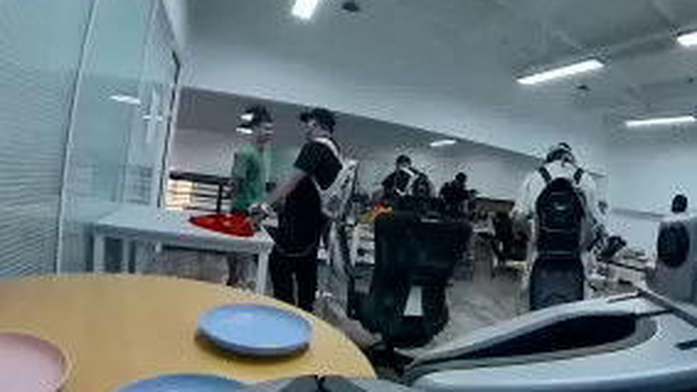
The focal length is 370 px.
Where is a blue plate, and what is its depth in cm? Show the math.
Position in the image: (247, 326)
Edges: (200, 322), (309, 338)
Size in pixels = sqrt((309 - 200)**2 + (338 - 322)**2) = 110 px
True size ~ 25.4 cm
Depth = focal length * true size / size in pixels = 370 * 25.4 / 110 = 85.4 cm
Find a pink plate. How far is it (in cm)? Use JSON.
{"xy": [6, 380], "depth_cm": 43.5}
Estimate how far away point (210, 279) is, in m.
3.829
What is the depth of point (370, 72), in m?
5.720
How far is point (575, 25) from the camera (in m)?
4.565
